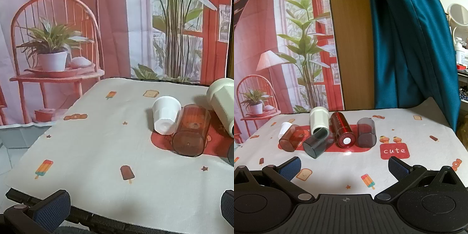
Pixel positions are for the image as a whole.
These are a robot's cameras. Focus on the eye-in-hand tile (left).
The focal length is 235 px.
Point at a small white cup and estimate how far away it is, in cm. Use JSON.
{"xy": [164, 114], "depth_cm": 47.9}
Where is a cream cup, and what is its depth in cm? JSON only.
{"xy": [232, 108], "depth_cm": 46.3}
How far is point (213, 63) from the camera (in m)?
0.857
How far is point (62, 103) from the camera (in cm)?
102.1
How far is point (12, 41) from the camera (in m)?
0.838
